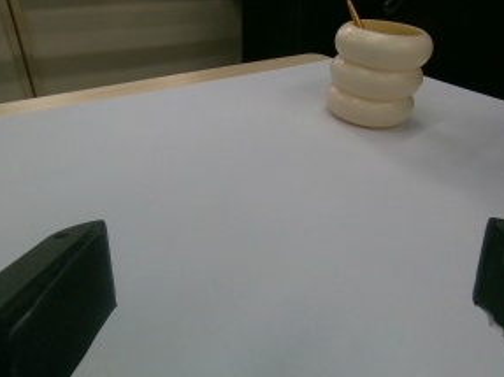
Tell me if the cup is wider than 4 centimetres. yes
